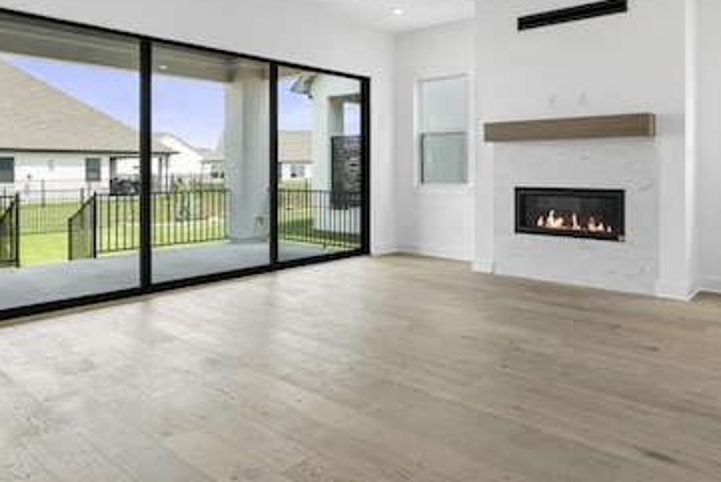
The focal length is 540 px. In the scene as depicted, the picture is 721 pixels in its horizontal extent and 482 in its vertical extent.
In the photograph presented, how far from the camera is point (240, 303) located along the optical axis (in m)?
4.73

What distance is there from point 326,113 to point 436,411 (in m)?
5.17

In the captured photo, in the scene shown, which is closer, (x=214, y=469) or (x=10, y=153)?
(x=214, y=469)

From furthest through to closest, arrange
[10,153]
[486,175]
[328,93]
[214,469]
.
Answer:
1. [328,93]
2. [486,175]
3. [10,153]
4. [214,469]

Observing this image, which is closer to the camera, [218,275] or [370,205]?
[218,275]

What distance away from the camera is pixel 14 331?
4.07 m

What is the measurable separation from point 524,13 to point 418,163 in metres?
2.43

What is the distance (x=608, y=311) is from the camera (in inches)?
170

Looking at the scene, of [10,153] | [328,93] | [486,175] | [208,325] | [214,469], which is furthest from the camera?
[328,93]

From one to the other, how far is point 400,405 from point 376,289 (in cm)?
249

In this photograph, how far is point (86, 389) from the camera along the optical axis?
301 cm

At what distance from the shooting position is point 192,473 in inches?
86.8

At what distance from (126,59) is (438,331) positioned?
148 inches

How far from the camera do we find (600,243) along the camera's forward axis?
5060 millimetres

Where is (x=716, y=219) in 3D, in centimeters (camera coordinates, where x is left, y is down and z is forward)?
(-330, -21, 479)

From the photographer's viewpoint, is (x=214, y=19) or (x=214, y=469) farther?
(x=214, y=19)

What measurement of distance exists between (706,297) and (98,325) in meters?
5.00

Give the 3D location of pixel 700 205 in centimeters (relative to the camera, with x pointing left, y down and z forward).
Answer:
(-319, -34, 484)

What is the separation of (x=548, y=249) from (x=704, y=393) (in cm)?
277

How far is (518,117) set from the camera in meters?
5.48

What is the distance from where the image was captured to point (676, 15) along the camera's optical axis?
4373 millimetres

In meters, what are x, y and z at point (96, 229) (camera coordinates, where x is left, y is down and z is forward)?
(2.88, -0.17, 6.21)

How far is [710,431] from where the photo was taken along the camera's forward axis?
238cm
